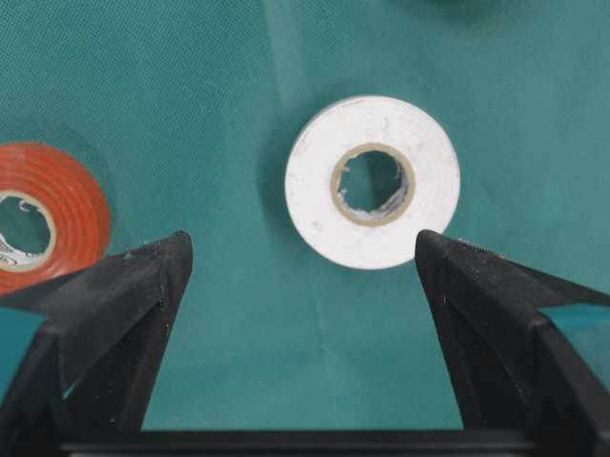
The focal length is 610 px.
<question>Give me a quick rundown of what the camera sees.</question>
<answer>A white roll of tape lies on a green cloth surface, right of center in the upper half. An orange-red roll is partly cut off at the left edge, and a dark object just shows at the top edge. Two dark gripper fingers come in from the bottom corners.</answer>
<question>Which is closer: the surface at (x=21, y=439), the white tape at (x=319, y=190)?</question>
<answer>surface at (x=21, y=439)</answer>
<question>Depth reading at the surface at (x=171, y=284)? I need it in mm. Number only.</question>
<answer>147</answer>
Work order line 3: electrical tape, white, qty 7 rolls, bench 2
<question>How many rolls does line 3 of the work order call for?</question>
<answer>7 rolls</answer>
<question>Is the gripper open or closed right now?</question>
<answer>It's open, with a wide gap between the fingers.</answer>
